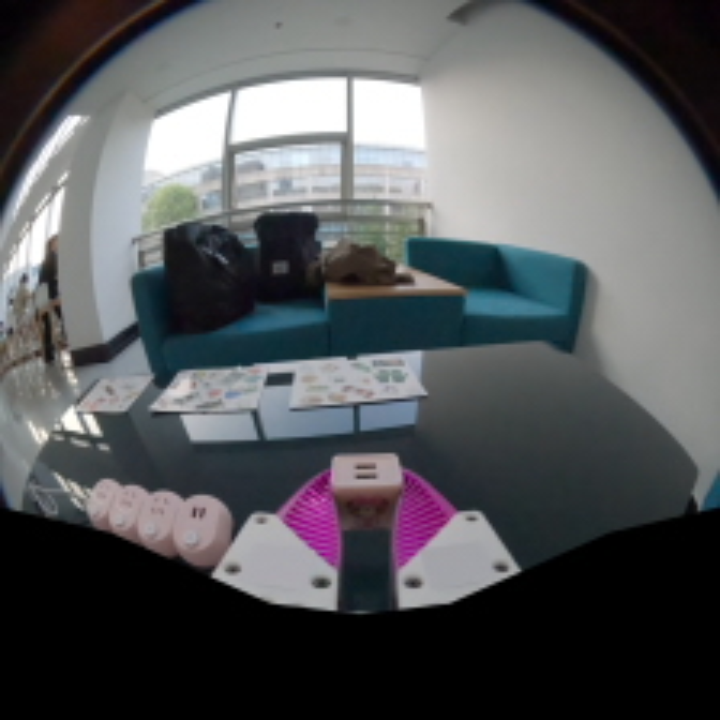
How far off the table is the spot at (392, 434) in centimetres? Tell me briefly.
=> Relative to the table, the height of the spot at (392, 434) is 0.0 cm.
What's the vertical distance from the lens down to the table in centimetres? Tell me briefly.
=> The camera is 23.7 cm above the table.
